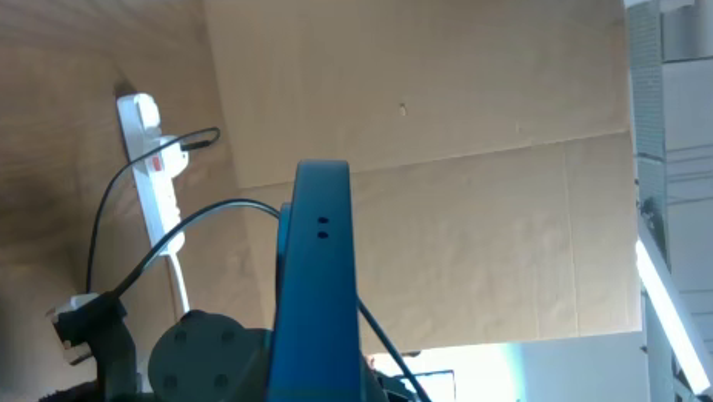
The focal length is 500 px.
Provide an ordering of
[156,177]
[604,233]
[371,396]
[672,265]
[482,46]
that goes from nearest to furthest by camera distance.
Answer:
[371,396] < [156,177] < [482,46] < [604,233] < [672,265]

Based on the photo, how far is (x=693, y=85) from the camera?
2846 mm

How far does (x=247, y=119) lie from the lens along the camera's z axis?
101.2 cm

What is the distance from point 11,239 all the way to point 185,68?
52.6 cm

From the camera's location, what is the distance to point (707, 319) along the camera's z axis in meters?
3.12

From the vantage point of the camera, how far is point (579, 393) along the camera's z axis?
372.9 centimetres

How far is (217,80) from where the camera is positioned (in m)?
1.00

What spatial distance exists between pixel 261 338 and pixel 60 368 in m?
0.26

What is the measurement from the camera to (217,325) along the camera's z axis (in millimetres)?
286

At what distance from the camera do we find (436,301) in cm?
105.7

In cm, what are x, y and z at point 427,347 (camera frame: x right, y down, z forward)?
(14.7, 30.9, 107.8)

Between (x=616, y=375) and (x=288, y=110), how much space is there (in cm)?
362.4

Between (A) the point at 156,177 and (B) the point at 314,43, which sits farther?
(B) the point at 314,43

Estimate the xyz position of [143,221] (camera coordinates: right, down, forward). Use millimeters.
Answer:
(-273, 26, 621)

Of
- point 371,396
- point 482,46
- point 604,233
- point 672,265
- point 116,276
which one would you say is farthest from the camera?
point 672,265

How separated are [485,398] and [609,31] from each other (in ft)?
10.73

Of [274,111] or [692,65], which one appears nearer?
[274,111]

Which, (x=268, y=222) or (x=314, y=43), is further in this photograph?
(x=268, y=222)

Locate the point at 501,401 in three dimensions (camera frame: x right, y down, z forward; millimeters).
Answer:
(1041, 1454, 3743)

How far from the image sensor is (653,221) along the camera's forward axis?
323.4 cm

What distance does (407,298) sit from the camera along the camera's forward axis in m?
1.06

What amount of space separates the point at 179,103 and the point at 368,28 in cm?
38.8

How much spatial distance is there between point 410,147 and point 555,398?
3.41 metres
